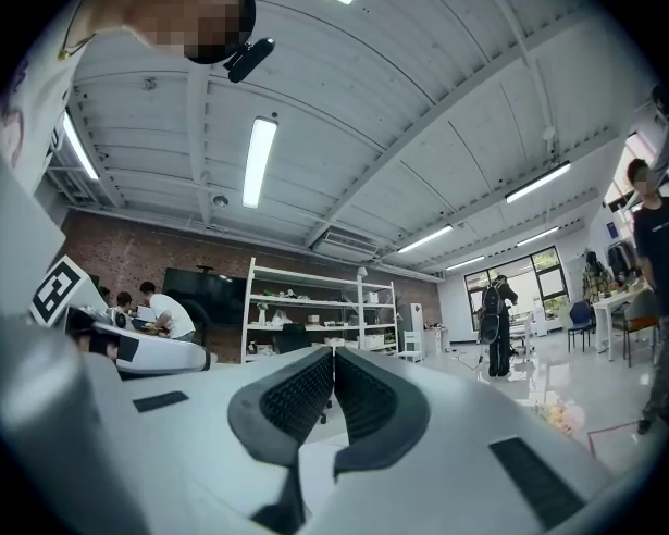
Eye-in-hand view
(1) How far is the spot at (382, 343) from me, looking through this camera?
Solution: About 313.5 cm.
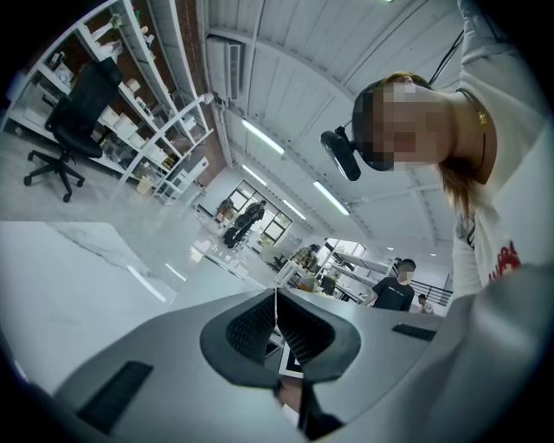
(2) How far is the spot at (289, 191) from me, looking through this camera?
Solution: About 510.6 cm.
